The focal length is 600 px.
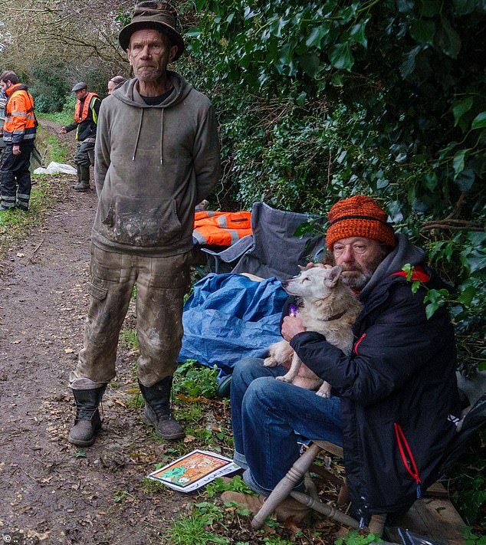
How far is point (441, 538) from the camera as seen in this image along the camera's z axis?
10.4ft

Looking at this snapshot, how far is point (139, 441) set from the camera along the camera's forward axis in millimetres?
3906

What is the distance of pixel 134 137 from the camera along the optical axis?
346cm

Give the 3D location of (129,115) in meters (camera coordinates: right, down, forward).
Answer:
(-0.66, -0.91, 3.48)

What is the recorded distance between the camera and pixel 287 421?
10.0ft

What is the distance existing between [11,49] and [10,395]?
58.3 ft

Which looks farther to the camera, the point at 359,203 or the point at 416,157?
the point at 359,203

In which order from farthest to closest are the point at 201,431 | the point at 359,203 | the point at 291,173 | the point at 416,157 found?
the point at 291,173
the point at 201,431
the point at 359,203
the point at 416,157

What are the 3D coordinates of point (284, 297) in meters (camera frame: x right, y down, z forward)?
(0.39, 0.23, 5.62)

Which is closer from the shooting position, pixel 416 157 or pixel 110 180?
pixel 416 157

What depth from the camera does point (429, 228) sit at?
312 cm

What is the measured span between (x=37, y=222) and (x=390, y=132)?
8691 millimetres

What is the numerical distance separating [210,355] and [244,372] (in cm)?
181

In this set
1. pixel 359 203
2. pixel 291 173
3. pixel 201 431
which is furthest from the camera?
pixel 291 173

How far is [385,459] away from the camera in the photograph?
2729 millimetres

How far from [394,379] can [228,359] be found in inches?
99.8

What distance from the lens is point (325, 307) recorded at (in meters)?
3.04

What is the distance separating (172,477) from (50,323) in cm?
334

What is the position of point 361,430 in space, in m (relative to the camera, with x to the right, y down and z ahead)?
(0.55, 0.73, 2.76)

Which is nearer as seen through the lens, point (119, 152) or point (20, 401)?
point (119, 152)

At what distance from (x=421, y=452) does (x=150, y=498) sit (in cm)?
154

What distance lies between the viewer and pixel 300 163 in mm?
6758

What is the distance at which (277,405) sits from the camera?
3004mm
